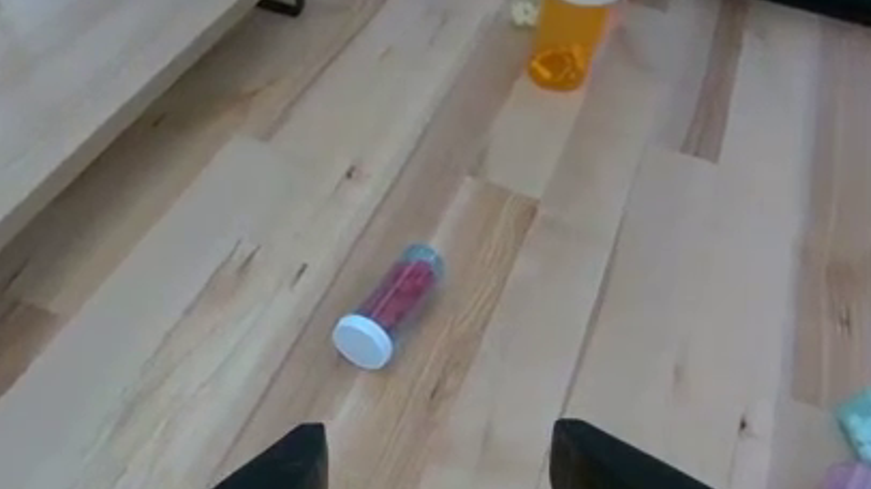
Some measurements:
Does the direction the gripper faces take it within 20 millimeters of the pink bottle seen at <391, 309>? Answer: No.
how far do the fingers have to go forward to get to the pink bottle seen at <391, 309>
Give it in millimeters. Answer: I'd say 199 millimeters.
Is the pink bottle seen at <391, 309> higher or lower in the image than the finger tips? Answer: In the image, the pink bottle seen at <391, 309> appears higher than the finger tips.
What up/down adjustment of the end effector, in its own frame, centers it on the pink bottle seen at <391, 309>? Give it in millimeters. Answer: It's 41 millimeters down in the gripper's frame.
